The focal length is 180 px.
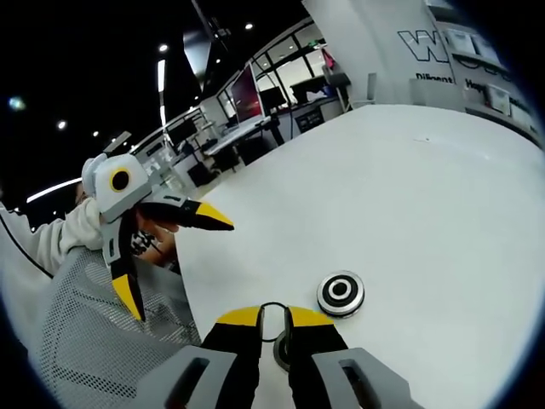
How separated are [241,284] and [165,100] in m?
4.676

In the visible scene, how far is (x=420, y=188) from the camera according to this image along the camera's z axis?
0.204 metres

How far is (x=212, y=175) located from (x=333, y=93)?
248.9 centimetres

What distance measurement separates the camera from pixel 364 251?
17.7 centimetres

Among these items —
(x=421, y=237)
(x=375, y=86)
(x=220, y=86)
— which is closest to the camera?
(x=421, y=237)

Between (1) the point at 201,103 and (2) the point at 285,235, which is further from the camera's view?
(1) the point at 201,103

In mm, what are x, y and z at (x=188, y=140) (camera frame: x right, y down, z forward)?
(-1619, -1458, 2891)

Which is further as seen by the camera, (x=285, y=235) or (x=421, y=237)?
(x=285, y=235)

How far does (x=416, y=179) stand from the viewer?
22.2 cm

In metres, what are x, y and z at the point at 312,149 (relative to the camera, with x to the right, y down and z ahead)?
(0.109, -0.195, 0.482)

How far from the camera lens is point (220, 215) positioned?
0.662ft

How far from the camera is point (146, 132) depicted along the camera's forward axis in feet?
11.192

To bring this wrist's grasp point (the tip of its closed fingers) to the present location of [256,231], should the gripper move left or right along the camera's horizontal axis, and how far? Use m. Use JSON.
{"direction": "left", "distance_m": 0.032}

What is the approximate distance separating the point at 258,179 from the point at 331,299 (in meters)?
0.372

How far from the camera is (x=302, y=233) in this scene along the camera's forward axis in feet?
0.786

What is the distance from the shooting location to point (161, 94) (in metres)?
2.463

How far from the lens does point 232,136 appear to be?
59.2 centimetres

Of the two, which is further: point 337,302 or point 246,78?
point 246,78

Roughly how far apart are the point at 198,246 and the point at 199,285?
99 mm

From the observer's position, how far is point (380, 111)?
640 mm

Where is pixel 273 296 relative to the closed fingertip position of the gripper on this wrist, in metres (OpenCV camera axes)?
(-0.005, 0.023, 0.056)

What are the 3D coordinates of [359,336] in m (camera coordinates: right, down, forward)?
(0.071, 0.098, 0.114)

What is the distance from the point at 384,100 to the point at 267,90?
1606 mm

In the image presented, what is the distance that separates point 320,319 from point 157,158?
486.1cm

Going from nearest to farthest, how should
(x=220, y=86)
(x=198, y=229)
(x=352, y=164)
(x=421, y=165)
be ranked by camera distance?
(x=421, y=165) < (x=352, y=164) < (x=198, y=229) < (x=220, y=86)

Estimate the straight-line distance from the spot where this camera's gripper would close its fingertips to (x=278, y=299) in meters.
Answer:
0.056

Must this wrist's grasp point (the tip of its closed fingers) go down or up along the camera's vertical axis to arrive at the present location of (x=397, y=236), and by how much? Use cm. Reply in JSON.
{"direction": "up", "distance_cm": 4.0}
